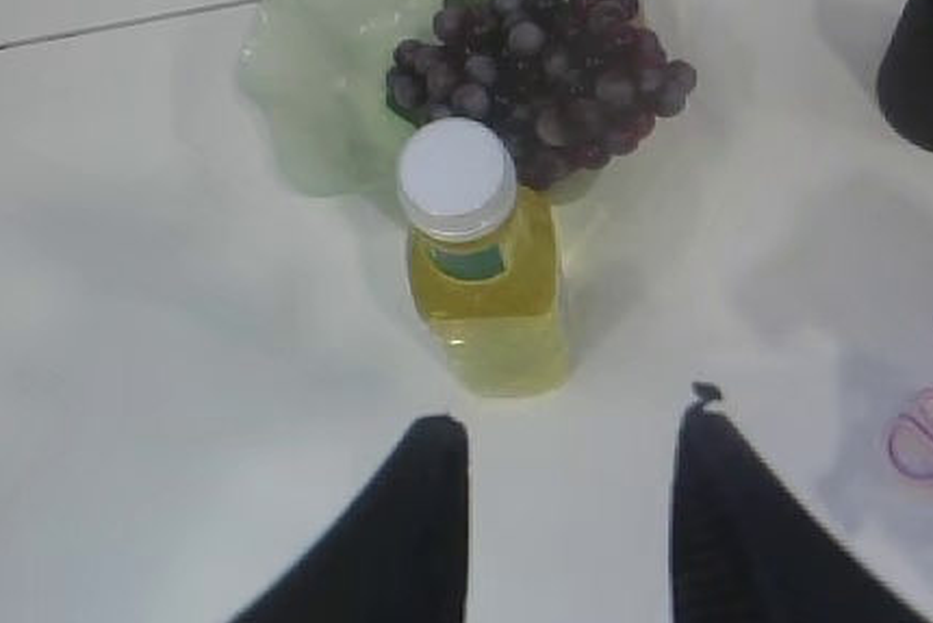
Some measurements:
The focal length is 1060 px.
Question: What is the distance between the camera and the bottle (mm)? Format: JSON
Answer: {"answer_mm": 402}

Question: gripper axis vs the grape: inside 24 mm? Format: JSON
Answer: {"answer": false}

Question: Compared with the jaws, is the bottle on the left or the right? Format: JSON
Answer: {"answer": "left"}

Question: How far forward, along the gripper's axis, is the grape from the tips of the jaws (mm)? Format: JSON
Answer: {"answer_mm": 429}

